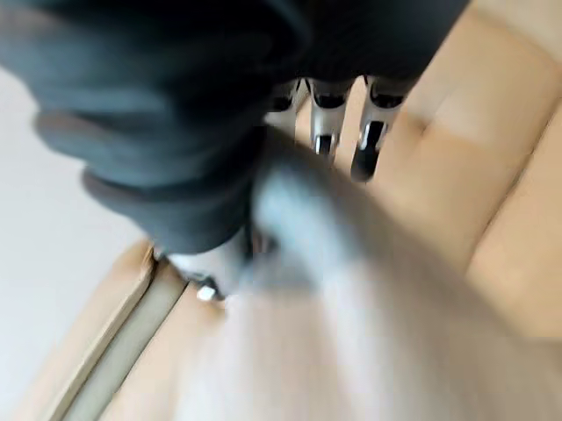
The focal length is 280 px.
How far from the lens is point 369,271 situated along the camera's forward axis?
88 millimetres

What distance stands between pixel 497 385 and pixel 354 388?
3.8 cm

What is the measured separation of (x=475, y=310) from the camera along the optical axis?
0.281ft

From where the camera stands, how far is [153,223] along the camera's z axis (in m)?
0.068

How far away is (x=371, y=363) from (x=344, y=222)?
0.043 metres

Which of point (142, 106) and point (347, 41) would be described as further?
point (347, 41)

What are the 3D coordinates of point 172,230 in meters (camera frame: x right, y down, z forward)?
(-0.024, 0.001, 0.069)

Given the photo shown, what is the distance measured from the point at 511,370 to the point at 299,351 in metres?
0.059

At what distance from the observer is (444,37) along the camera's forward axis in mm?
71

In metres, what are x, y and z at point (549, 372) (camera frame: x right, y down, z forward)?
(0.078, 0.041, 0.075)

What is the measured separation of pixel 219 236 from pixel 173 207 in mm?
17

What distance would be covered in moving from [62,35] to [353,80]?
0.249 ft

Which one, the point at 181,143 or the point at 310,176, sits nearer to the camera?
the point at 181,143

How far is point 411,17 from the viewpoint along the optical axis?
0.065 metres

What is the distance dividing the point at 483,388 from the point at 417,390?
0.018m

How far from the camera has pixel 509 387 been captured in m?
0.074

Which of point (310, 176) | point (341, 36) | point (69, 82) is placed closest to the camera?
point (69, 82)

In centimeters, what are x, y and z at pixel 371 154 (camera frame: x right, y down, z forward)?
(5.7, -3.9, 15.6)

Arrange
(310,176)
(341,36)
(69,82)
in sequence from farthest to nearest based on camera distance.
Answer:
(310,176) > (341,36) > (69,82)

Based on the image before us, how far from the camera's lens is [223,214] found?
7.3 cm

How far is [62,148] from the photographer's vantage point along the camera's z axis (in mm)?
61

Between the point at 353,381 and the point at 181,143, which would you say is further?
the point at 353,381

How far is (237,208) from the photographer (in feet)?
0.256
